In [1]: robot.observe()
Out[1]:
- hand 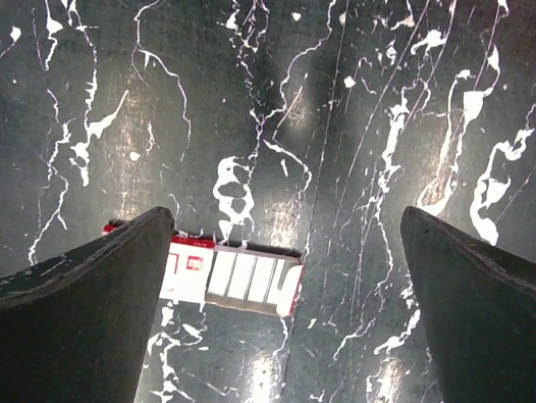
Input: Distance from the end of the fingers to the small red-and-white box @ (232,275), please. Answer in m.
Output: About 0.12 m
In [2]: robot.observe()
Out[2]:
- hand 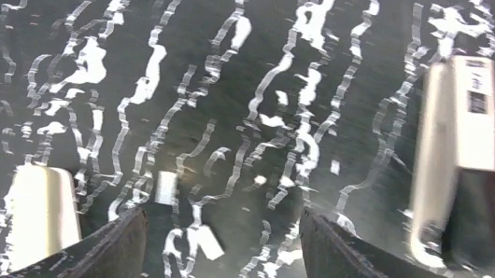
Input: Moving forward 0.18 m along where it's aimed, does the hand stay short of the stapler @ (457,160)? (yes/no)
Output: No
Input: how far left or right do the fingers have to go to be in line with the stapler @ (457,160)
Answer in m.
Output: Right by 0.15 m
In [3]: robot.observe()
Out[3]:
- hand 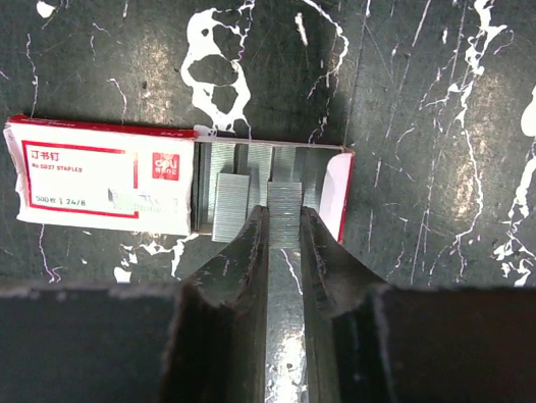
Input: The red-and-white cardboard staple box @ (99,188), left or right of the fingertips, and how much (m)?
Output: Left by 0.07 m
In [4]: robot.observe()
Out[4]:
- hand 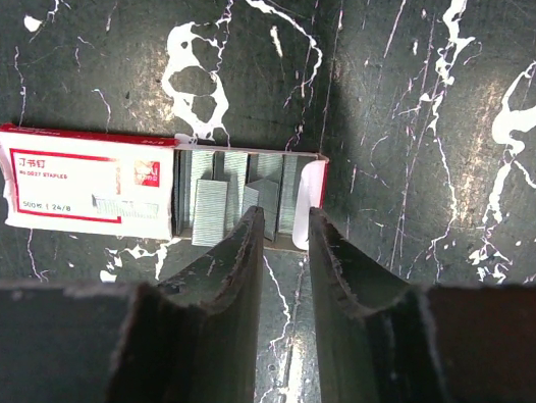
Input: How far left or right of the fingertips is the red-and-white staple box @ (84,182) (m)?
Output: Left by 0.08 m
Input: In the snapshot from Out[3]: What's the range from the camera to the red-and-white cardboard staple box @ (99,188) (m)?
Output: About 0.15 m
